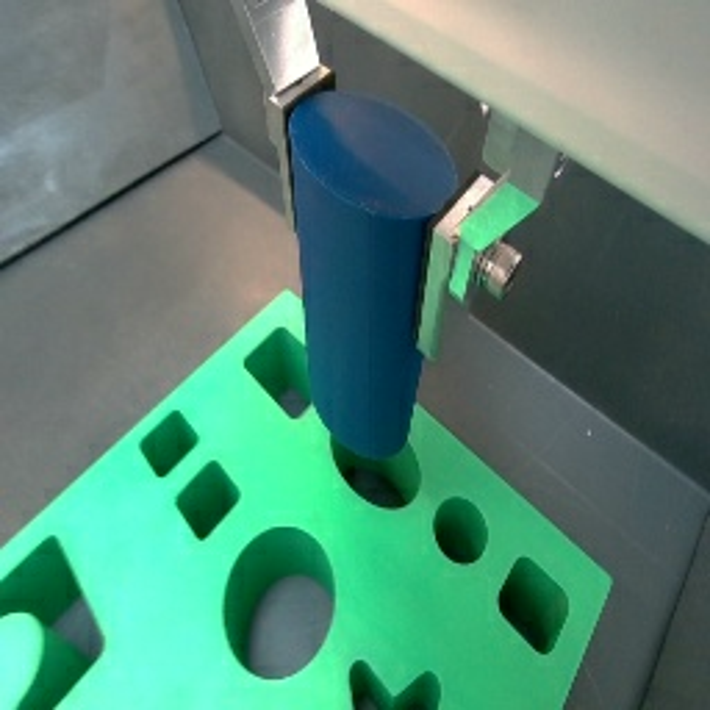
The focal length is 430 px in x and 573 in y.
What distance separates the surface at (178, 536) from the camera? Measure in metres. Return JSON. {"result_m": 0.219}
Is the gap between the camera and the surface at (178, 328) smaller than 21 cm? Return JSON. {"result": false}
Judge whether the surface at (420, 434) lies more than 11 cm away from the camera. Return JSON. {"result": true}
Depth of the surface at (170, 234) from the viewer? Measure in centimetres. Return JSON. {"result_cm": 43.2}
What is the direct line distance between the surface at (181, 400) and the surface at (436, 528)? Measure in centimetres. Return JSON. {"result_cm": 16.0}
